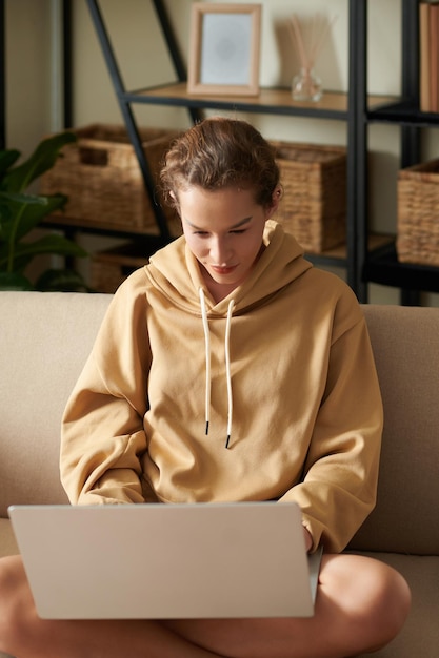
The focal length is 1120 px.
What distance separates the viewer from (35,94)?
3.88 meters

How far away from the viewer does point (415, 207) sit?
296cm

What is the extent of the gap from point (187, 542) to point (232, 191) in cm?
58

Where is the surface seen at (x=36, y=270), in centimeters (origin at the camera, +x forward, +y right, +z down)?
(401, -65, -21)

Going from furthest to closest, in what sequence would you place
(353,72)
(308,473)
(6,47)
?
(6,47), (353,72), (308,473)

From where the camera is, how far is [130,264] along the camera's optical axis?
11.9ft

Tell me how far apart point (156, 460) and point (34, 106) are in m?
2.32

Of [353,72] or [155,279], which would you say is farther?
[353,72]

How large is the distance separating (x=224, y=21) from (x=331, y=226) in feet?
2.27

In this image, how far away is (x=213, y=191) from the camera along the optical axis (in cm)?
174

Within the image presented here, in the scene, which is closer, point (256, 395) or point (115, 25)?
point (256, 395)

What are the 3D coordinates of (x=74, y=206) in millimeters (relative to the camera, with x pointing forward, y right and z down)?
(3637, -471, -397)

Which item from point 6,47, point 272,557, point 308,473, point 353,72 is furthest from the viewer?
point 6,47

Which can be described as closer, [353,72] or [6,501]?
[6,501]

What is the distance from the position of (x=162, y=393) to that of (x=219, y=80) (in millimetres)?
1700

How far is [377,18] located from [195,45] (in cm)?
54

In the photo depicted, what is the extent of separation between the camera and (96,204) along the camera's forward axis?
3580 mm

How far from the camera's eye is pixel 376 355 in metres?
1.93

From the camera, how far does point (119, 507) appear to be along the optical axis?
55.5 inches

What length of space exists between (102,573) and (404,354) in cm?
70

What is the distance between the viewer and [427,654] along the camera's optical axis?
1.63 meters

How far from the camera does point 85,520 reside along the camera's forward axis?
1438mm

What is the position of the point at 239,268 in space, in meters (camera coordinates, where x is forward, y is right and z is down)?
(1.82, 0.03, -0.10)
